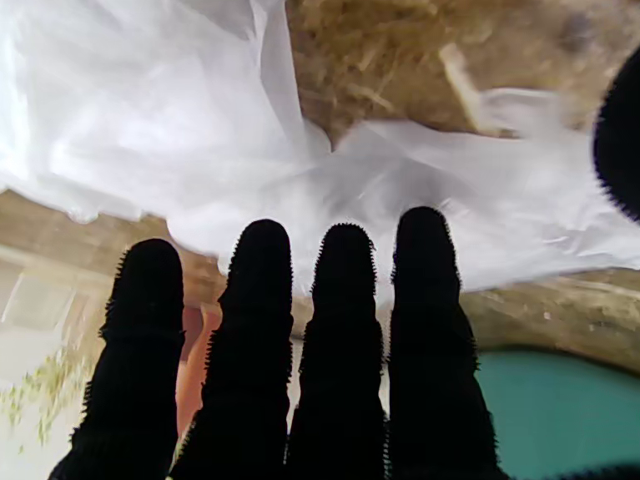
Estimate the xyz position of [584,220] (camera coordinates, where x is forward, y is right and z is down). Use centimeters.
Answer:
(14.1, 8.3, -0.6)

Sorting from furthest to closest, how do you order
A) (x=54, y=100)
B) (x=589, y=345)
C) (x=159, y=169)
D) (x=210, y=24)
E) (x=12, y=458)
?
(x=12, y=458) → (x=589, y=345) → (x=159, y=169) → (x=54, y=100) → (x=210, y=24)

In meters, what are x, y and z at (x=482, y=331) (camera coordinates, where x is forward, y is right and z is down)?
(0.309, 0.111, 0.062)

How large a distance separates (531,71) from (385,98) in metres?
0.04

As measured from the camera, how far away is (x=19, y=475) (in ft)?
1.73

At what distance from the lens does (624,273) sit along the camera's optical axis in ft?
0.56

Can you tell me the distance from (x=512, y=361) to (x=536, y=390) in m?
0.03

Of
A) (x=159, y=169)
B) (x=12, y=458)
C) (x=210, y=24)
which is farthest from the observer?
(x=12, y=458)

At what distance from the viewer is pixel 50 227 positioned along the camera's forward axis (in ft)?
1.26

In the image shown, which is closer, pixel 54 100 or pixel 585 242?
pixel 54 100

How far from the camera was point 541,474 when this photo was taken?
26.8cm

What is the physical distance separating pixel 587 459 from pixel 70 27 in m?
0.32

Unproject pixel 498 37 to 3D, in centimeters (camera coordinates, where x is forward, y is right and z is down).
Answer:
(9.4, 3.8, -4.3)

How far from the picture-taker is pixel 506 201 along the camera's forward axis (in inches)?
5.41

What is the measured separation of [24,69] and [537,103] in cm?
13.1

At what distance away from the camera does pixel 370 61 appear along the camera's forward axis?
0.11 metres

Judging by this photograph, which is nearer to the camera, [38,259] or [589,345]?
[589,345]

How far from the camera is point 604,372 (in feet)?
0.97

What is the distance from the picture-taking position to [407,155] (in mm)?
133

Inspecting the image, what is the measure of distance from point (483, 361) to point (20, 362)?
53.8 centimetres

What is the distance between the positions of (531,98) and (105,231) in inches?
12.89

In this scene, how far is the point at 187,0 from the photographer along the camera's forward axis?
9.8 centimetres

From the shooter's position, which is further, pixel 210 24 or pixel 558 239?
pixel 558 239
